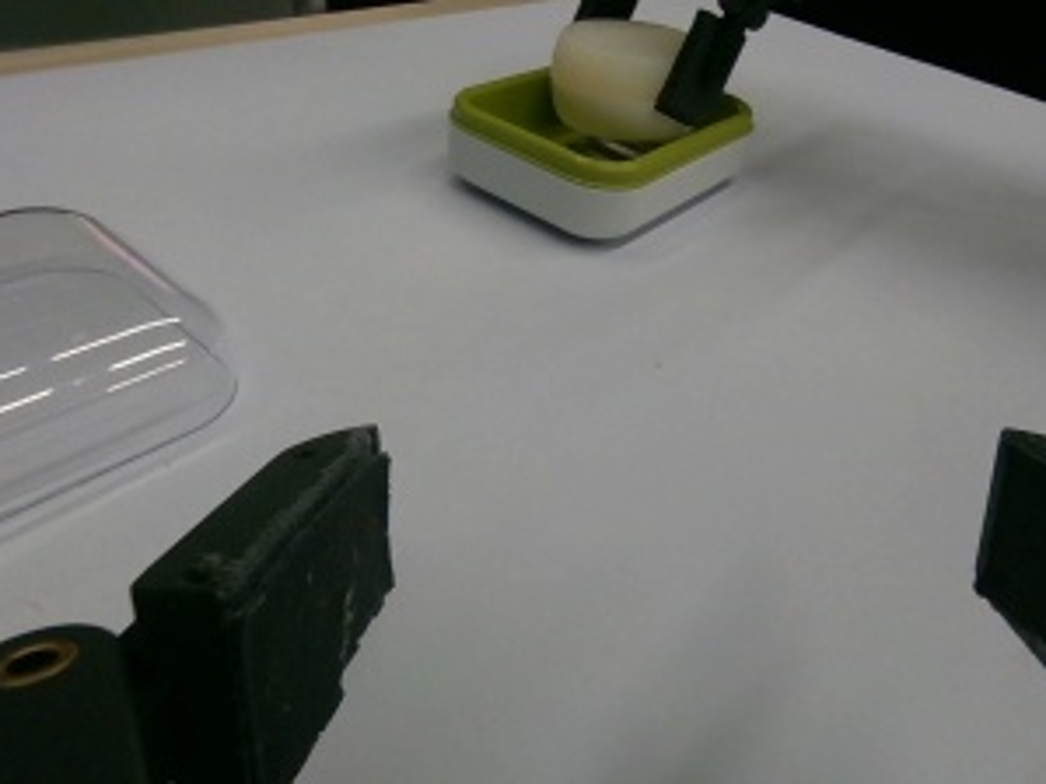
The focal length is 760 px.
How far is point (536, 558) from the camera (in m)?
0.191
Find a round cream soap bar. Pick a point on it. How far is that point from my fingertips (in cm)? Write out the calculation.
Where the fingertips would meet: pixel (688, 463), depth ≈ 11.2 cm
Round cream soap bar: pixel (617, 54), depth ≈ 30.7 cm
Forward = object depth − fingertip depth = 30.7 − 11.2 = 19.5 cm
Right of the fingertips ≈ -1.0 cm
Down from the fingertips ≈ -15.5 cm
Distance = √(forward² + right² + down²) = √(19.5² + (-1.0)² + (-15.5)²) = 24.9 cm
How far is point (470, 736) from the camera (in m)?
0.156
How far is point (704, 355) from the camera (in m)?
0.268
